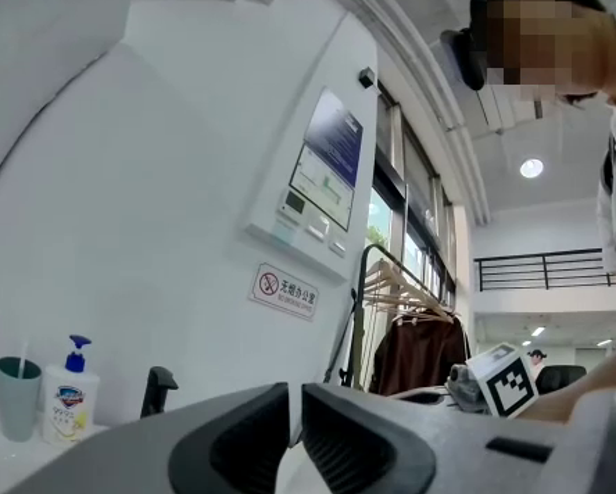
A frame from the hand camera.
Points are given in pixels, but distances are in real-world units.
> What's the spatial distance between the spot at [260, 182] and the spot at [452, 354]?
about 119.2 centimeters
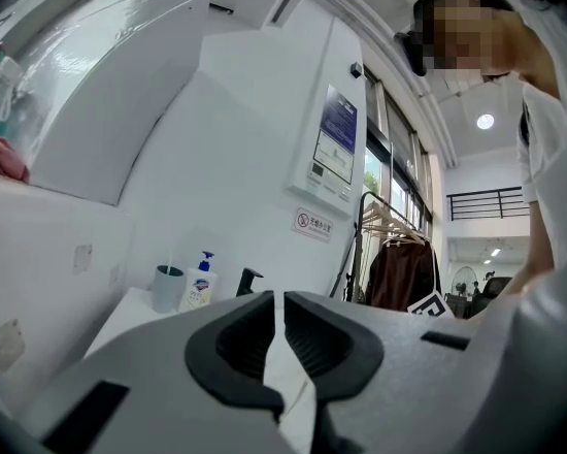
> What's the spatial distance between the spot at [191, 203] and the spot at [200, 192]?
about 5.3 centimeters
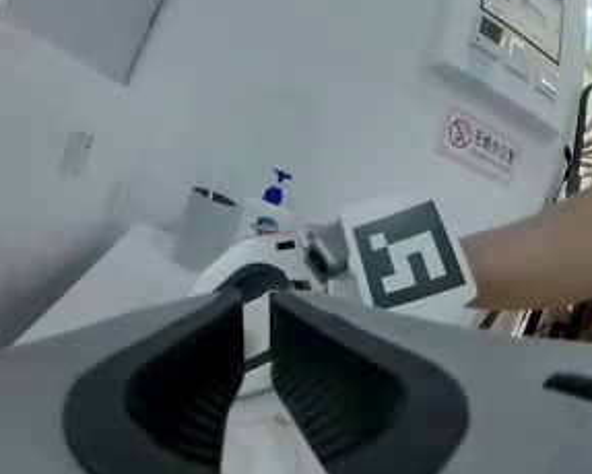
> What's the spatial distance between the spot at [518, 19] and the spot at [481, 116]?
about 28.4 centimeters
